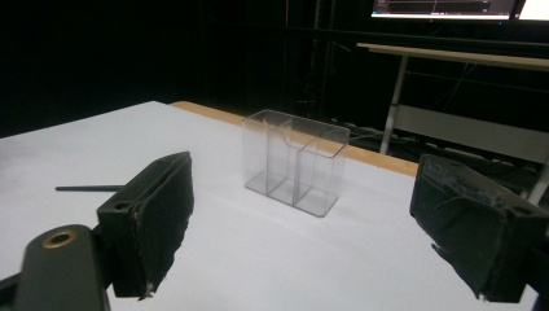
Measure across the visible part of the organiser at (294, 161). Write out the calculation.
Physical size ≈ 11.6 cm
Edges: (280, 201), (301, 116)
Size in pixels = √((301 − 280)² + (201 − 116)²) = 88 px
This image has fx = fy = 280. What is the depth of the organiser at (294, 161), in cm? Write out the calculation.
Distance = focal length × physical size / size in pixels = 280 × 11.6 / 88 = 36.9 cm
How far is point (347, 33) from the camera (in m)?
1.114
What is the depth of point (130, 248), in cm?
6.4
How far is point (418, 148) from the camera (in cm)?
196.7
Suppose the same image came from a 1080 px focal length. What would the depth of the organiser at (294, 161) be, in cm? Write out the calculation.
Distance = focal length × physical size / size in pixels = 1080 × 11.6 / 88 = 142.4 cm
